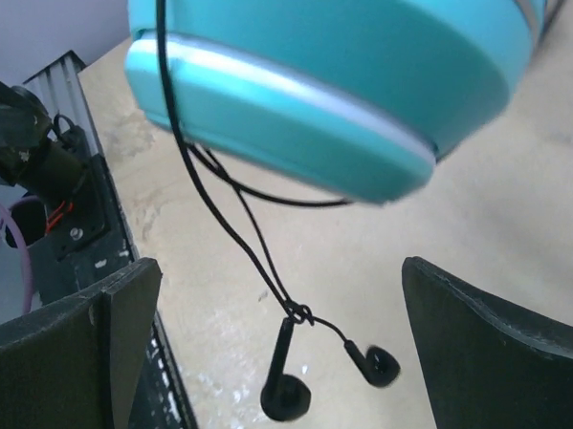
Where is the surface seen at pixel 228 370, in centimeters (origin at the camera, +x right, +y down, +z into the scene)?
(-4.8, 12.8, 33.8)

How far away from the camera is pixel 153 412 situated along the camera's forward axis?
0.34 meters

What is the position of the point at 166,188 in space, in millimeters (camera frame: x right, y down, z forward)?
(-133, -28, 462)

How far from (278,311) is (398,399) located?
4.53 inches

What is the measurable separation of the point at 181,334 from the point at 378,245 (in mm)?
191

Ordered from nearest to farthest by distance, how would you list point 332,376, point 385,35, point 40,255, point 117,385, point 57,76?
point 385,35 → point 117,385 → point 332,376 → point 40,255 → point 57,76

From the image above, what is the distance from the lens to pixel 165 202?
1.487 ft

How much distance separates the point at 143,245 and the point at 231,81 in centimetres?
40.3

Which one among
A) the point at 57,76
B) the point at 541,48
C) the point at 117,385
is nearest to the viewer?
the point at 117,385

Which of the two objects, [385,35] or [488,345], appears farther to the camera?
[488,345]

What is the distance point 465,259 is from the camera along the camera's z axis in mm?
317

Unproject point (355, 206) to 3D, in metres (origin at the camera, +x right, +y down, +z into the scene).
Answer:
(0.061, -0.007, 0.370)

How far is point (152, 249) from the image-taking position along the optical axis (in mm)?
427

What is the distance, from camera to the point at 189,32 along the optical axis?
64 millimetres

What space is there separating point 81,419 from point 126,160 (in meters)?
0.46

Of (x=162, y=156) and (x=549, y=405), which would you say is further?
(x=162, y=156)

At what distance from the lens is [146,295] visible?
134 millimetres

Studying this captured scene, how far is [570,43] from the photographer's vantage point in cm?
37.5

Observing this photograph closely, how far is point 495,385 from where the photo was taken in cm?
8.4

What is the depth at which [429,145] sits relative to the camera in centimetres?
7.3

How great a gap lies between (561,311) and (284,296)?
0.663 feet

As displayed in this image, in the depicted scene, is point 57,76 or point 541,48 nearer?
point 541,48

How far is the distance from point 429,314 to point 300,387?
21.7 centimetres
